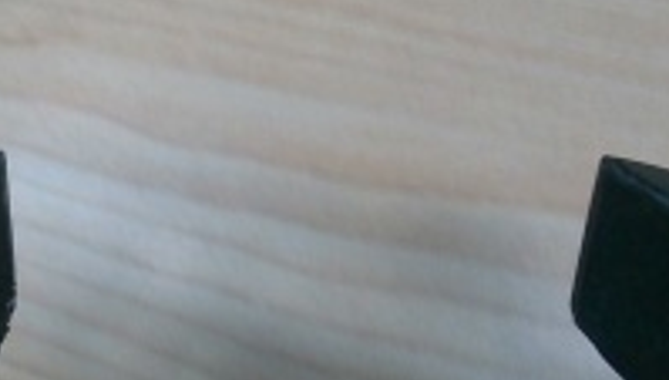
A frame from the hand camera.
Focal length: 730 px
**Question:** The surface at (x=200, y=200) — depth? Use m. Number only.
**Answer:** 0.146

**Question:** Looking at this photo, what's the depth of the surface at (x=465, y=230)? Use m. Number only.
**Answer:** 0.147

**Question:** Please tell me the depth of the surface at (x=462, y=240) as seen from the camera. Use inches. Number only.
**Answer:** 5.7

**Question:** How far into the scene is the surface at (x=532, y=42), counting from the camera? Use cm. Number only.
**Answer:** 17.3

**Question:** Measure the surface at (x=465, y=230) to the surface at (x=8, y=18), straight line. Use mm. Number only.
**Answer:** 117

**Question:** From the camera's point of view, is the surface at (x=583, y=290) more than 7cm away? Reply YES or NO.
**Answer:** YES

